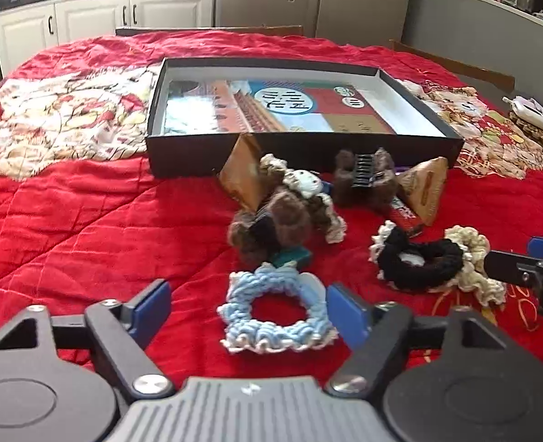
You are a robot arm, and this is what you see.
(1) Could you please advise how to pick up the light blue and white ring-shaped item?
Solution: Grip one side of the ring gently.
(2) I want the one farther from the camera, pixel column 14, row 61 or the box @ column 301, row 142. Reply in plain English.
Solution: The farther one is pixel column 14, row 61.
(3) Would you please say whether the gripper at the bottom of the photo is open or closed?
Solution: The gripper is open, with a gap between its two fingers.
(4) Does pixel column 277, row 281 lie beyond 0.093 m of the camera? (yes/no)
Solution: yes
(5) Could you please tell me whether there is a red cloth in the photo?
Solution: Yes, there is.
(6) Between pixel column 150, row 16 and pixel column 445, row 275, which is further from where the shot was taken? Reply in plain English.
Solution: Pixel column 150, row 16 is the farther one.
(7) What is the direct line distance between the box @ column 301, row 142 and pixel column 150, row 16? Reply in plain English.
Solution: About 1.730 m.
